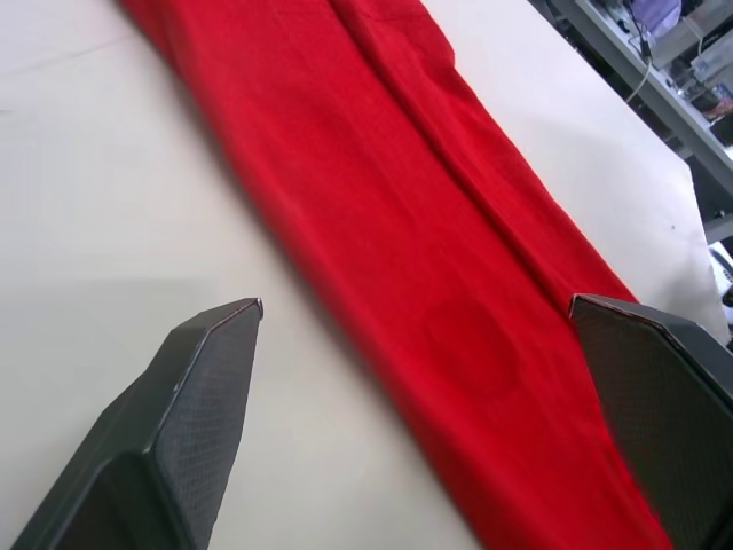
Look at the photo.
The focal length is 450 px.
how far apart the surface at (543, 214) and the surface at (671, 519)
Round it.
20 centimeters

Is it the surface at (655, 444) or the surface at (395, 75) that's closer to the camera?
the surface at (655, 444)

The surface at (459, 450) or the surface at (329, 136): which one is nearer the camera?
the surface at (459, 450)

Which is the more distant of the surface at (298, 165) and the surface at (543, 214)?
the surface at (543, 214)

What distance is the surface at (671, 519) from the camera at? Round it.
7 centimeters

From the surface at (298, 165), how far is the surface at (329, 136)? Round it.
3 centimeters

